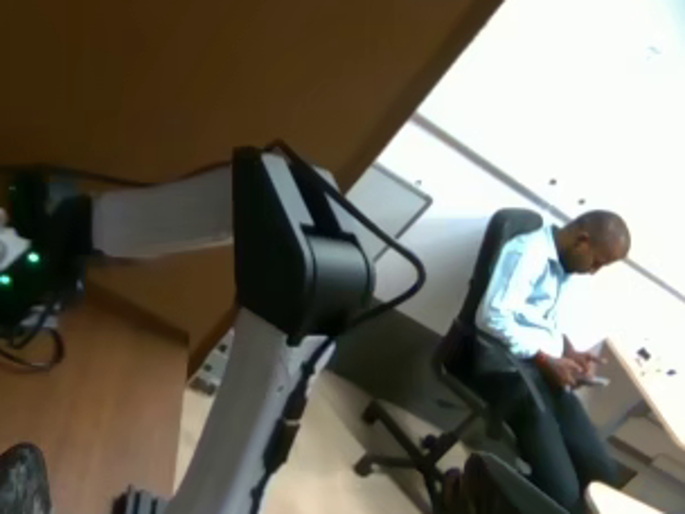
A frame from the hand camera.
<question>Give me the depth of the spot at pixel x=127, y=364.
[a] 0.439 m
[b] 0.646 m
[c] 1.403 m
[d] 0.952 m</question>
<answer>[d] 0.952 m</answer>
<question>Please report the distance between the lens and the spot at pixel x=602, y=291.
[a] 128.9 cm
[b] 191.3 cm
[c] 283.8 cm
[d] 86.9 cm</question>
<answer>[c] 283.8 cm</answer>
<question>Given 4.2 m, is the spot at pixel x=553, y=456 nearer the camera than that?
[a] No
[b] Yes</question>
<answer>[b] Yes</answer>
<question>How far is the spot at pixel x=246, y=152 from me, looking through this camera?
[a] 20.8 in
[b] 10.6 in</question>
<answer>[a] 20.8 in</answer>
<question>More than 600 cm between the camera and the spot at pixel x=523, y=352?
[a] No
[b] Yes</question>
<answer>[a] No</answer>
